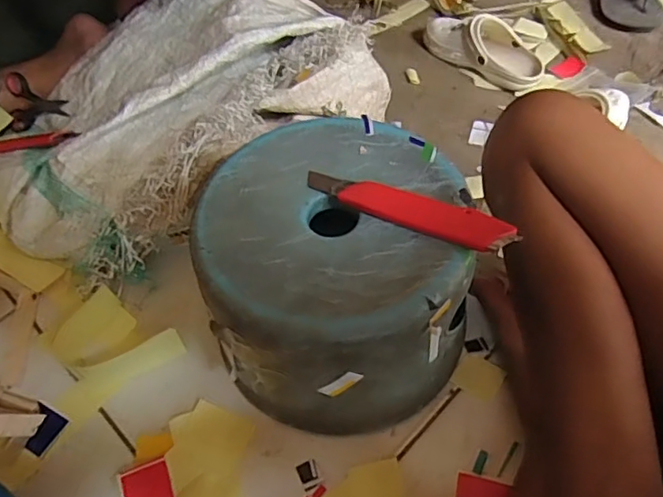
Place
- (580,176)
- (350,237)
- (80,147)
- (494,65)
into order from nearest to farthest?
(350,237)
(580,176)
(80,147)
(494,65)

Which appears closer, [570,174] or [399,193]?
[399,193]

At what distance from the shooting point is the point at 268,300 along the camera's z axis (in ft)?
1.30

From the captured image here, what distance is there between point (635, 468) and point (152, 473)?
384mm

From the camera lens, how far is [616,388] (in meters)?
0.42

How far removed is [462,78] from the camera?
3.307 feet

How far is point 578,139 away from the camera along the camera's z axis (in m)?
0.50

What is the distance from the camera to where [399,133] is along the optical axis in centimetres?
48.7

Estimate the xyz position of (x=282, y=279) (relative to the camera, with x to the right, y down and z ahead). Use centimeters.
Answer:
(-3.6, 2.3, 40.9)

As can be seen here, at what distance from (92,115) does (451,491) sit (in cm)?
57.6

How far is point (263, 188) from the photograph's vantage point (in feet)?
1.53

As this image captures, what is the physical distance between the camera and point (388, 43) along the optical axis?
105.0cm

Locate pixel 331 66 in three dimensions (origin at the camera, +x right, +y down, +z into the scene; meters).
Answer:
(0.001, -0.226, 0.692)

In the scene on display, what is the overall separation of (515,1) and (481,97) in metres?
0.31

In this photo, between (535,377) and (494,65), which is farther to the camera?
(494,65)

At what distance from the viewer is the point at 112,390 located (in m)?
0.54

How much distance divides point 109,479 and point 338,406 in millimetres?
221

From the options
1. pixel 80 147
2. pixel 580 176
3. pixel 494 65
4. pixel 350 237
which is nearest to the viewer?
pixel 350 237

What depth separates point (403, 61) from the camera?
1020 millimetres

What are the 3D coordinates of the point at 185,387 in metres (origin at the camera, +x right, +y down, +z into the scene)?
(-0.140, 0.134, 0.540)

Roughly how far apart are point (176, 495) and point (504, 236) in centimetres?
34.7

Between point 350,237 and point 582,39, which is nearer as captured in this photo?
point 350,237

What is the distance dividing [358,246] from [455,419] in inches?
7.70
